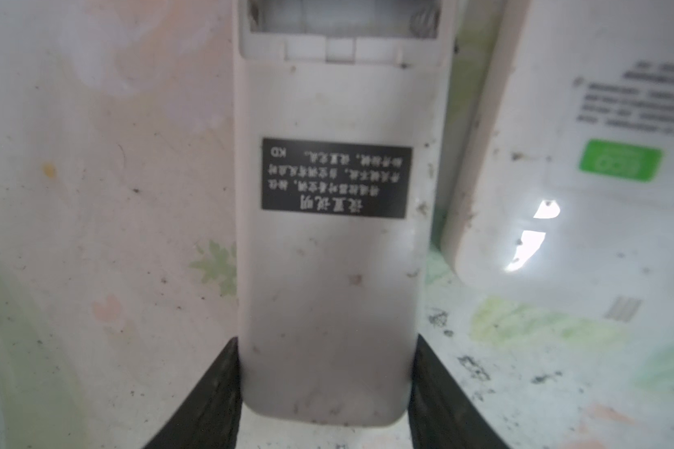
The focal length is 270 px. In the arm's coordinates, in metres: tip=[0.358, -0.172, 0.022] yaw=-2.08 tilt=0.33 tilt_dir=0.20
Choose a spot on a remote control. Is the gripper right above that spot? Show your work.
Remote control: at (333, 258)
Where the gripper would land: (323, 355)
Offset right in the image ≈ 0.005 m
Offset up in the image ≈ 0.040 m
Image right, in the arm's axes = (cos(yaw), sin(yaw)) = (cos(-2.08), sin(-2.08)) = (-0.487, -0.873)
Image up, in the arm's axes = (-sin(yaw), cos(yaw)) = (0.873, -0.487)
Move = offset right * image right + offset up * image up = 0.005 * (-0.487, -0.873) + 0.040 * (0.873, -0.487) = (0.032, -0.024) m
New position = tip + move = (0.358, -0.172) + (0.032, -0.024) = (0.390, -0.196) m
Distance to move = sqrt(0.032^2 + (-0.024)^2) = 0.040 m
Lined up (within 0.02 m)? 0.040 >= 0.02, so no
